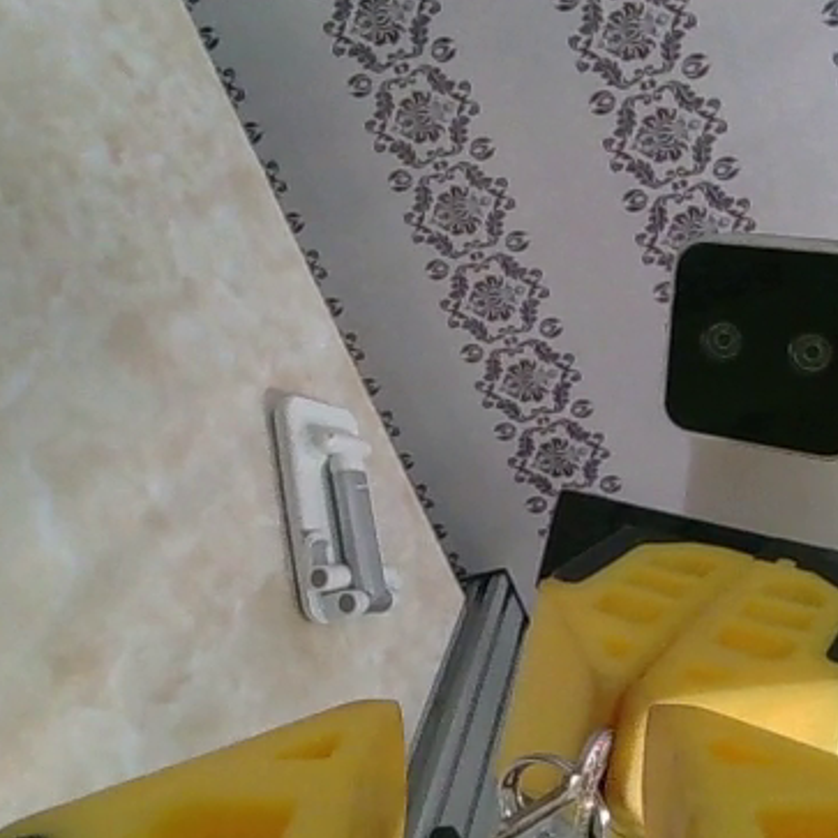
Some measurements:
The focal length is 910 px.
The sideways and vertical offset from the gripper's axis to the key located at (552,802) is 0.4 centimetres to the right and 2.3 centimetres down.
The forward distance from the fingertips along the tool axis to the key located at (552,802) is 1.3 centimetres.
